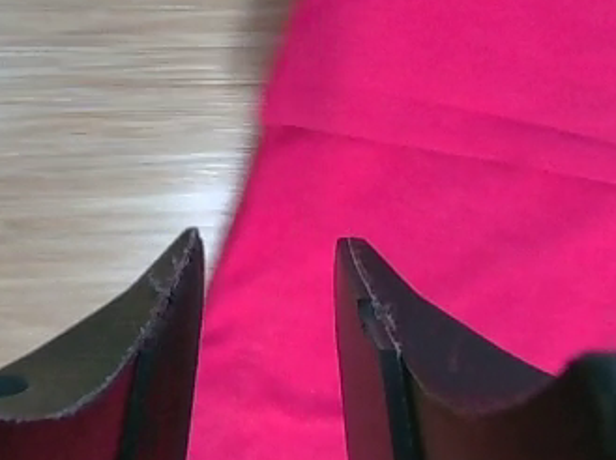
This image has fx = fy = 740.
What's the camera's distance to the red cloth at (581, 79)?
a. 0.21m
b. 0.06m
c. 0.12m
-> a
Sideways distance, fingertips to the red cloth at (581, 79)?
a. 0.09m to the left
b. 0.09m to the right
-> b
